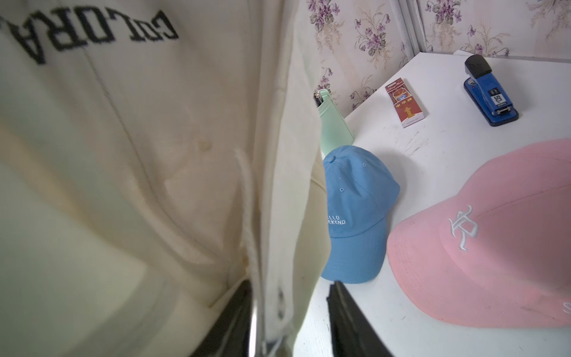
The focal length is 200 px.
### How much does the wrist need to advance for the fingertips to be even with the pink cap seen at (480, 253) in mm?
107 mm.

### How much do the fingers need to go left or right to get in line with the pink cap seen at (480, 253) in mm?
Right: 219 mm.

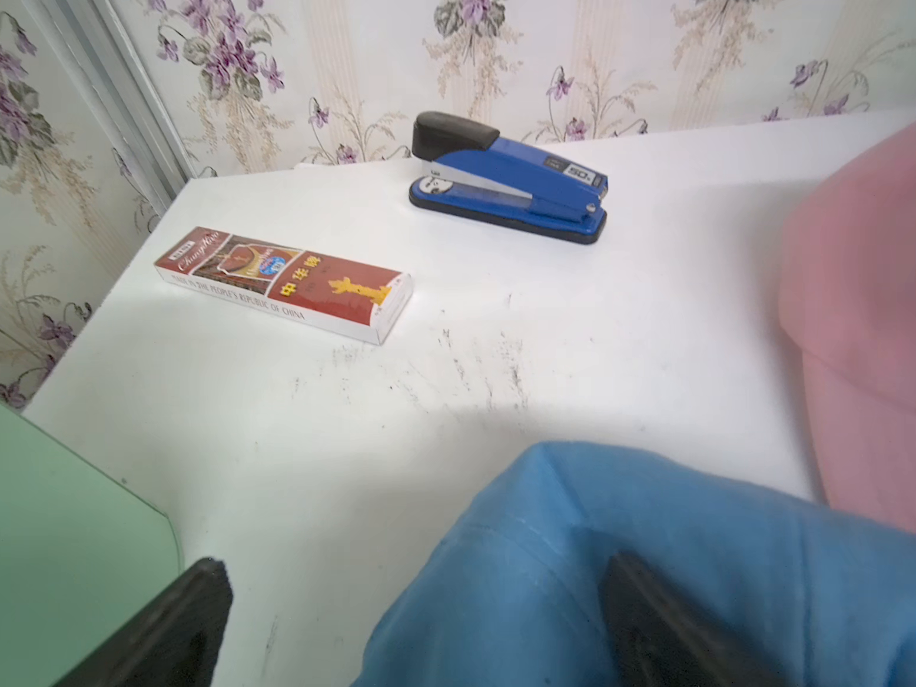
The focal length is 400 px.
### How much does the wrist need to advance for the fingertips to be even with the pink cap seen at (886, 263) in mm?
99 mm.

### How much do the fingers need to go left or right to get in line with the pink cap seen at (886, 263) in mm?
Right: 194 mm.

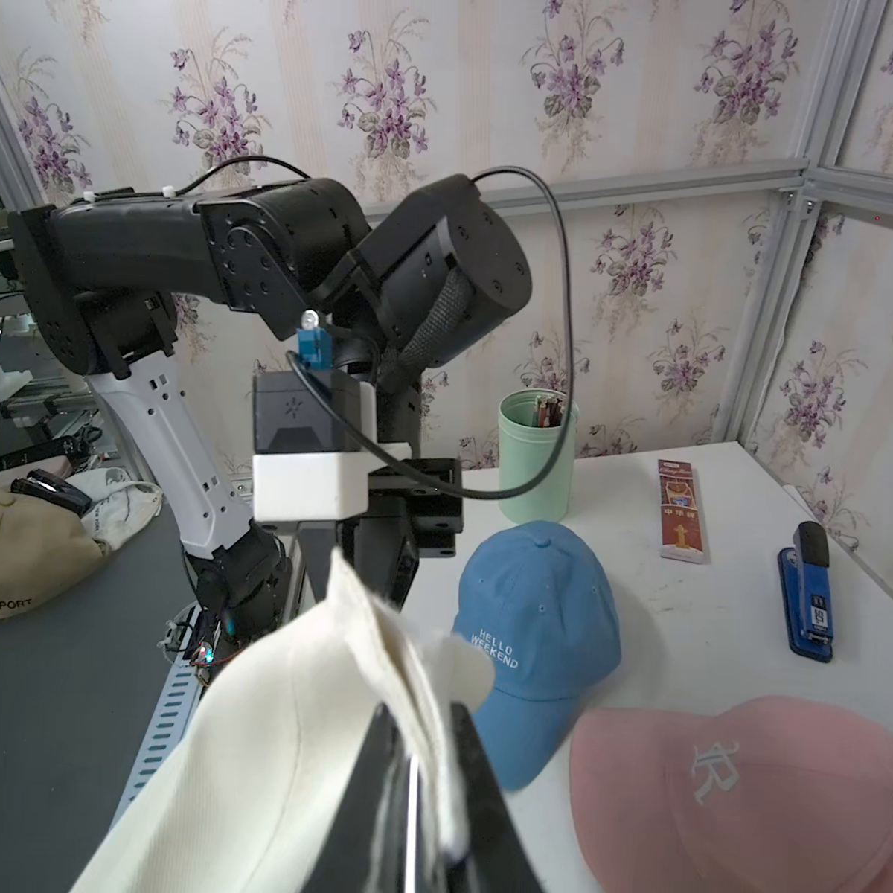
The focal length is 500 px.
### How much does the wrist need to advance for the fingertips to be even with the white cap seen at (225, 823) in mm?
8 mm.

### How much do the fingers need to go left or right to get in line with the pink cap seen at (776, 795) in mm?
Right: 254 mm.

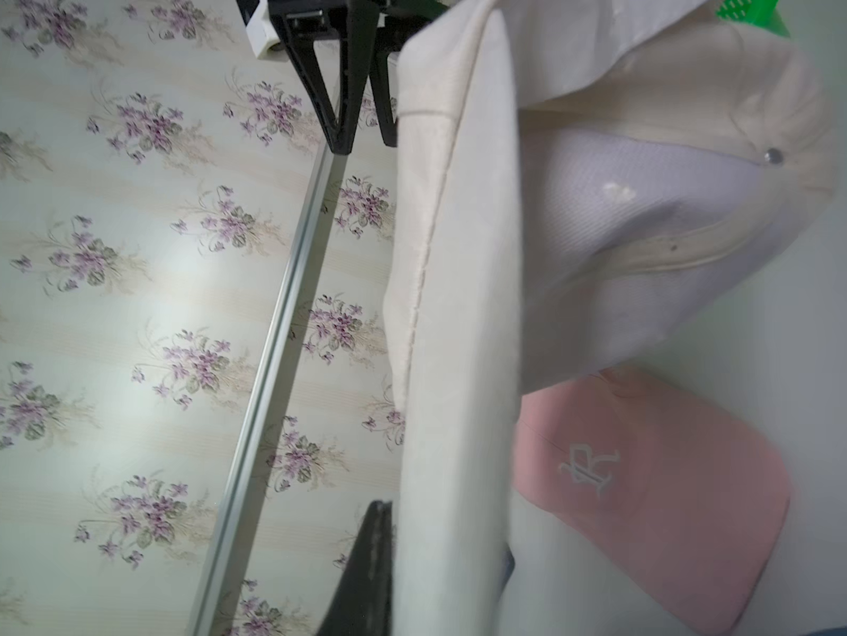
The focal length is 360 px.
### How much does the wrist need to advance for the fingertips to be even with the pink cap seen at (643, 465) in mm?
151 mm.

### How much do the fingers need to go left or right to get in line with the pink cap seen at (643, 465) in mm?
Right: 202 mm.

